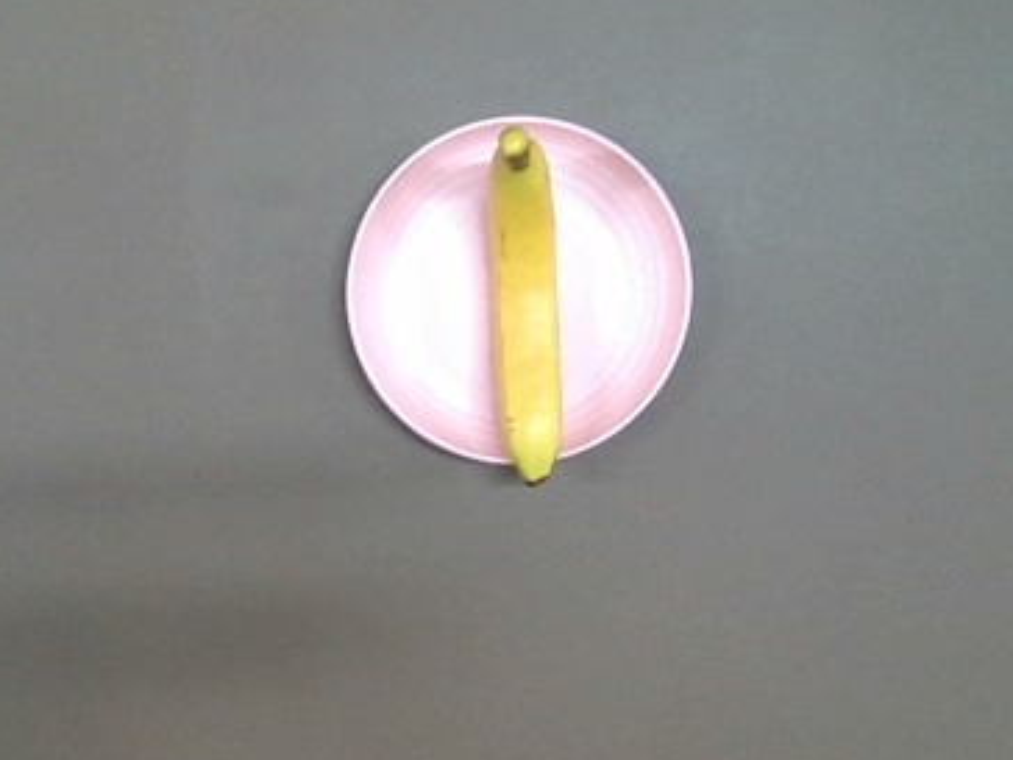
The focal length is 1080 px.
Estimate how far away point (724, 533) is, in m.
0.66
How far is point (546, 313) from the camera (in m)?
0.60
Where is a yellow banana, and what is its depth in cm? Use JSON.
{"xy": [521, 218], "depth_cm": 58.0}
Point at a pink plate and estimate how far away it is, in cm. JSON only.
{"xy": [418, 276], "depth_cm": 62.7}
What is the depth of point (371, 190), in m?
0.63
